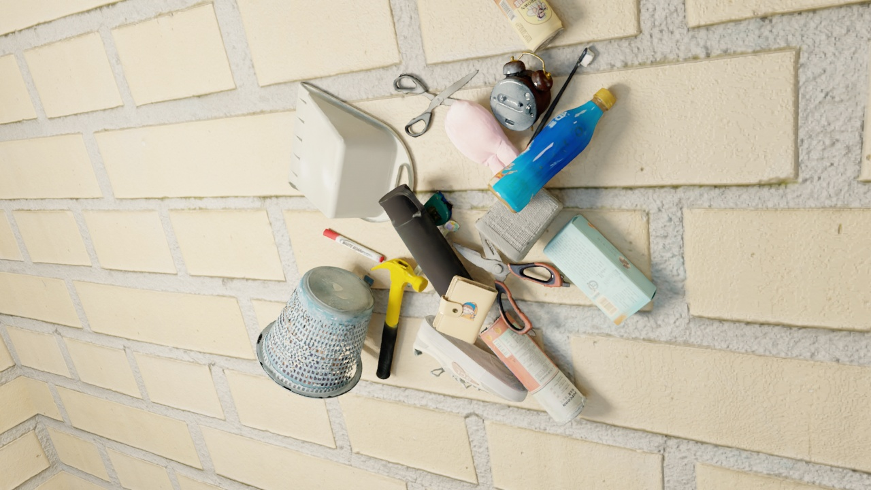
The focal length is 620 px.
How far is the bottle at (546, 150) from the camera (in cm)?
91.2
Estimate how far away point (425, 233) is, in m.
1.067
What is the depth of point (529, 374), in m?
1.081
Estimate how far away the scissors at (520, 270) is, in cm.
108.6
